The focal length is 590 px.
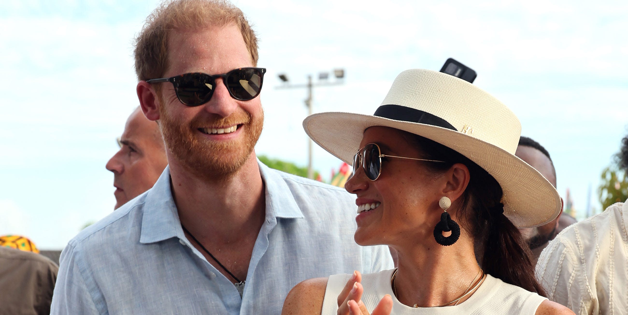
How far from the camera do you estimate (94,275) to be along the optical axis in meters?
3.10

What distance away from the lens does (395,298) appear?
2.73m

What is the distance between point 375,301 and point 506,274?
64 centimetres

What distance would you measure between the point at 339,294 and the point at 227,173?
980 millimetres

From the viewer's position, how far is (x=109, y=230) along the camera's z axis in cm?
325

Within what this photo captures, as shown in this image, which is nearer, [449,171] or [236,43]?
[449,171]

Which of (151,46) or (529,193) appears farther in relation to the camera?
(151,46)

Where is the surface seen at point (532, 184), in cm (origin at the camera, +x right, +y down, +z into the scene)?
(99, 12, 267)

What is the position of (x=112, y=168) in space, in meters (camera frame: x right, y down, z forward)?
(-1.81, 0.10, 5.30)

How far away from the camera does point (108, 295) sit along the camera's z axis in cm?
306

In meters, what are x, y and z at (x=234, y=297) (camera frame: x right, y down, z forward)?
(-0.42, 0.74, 3.12)

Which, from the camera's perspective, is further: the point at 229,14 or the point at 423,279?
the point at 229,14

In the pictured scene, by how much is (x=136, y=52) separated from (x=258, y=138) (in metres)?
0.97

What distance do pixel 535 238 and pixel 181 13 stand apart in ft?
10.8

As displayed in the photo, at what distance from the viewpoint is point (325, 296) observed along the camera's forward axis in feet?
9.09

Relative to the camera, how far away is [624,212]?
123 inches

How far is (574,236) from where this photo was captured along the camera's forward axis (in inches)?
123

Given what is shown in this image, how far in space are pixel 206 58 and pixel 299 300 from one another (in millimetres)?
1380

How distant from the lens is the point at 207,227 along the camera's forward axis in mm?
3297

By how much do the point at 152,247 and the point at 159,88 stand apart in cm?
90

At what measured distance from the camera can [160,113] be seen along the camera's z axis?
3428 mm
